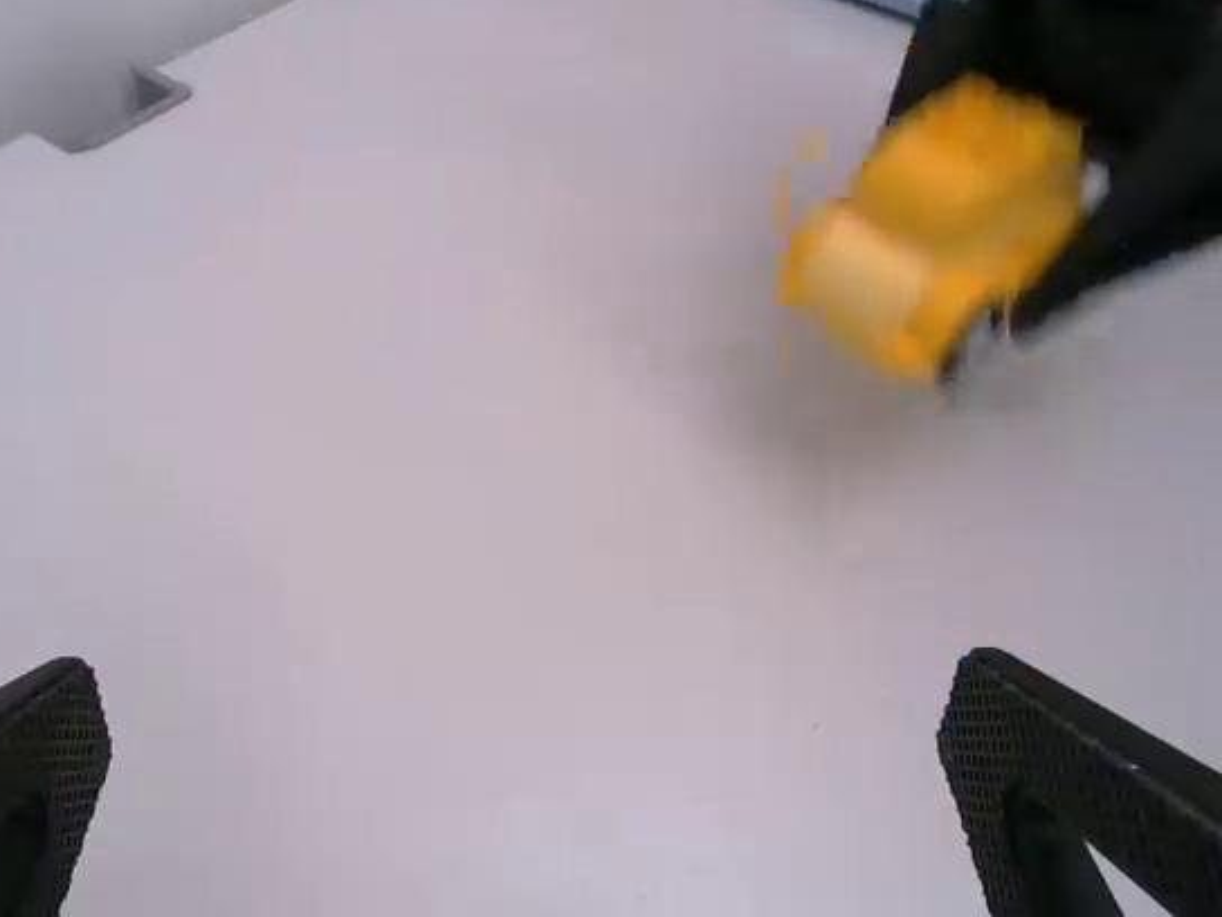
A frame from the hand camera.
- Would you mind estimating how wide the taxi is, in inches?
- ~2.2 in
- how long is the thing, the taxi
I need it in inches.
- ~3.5 in
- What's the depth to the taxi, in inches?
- ~8.9 in
